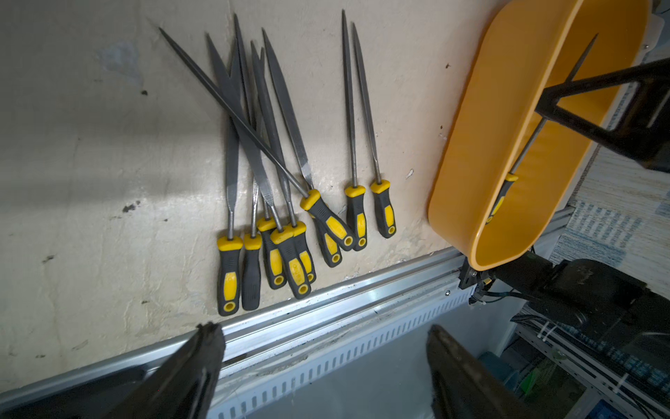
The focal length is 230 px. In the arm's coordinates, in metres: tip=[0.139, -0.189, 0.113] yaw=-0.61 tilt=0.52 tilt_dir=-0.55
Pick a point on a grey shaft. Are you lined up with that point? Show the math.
Grey shaft: pixel (357, 42)
Spot straight below the gripper: (262, 229)
Offset right in the image ≈ 0.079 m
Offset up in the image ≈ 0.110 m
Image right, in the arm's axes = (cos(yaw), sin(yaw)) = (cos(-0.61), sin(-0.61)) = (0.820, -0.573)
Image up, in the arm's axes = (-sin(yaw), cos(yaw)) = (0.573, 0.820)
Move = offset right * image right + offset up * image up = 0.079 * (0.820, -0.573) + 0.110 * (0.573, 0.820) = (0.128, 0.045) m
New position = tip + move = (0.139, -0.189) + (0.128, 0.045) = (0.267, -0.144) m
Length of the move = sqrt(0.128^2 + 0.045^2) = 0.136 m
Lined up (within 0.02 m)? 0.136 >= 0.02, so no
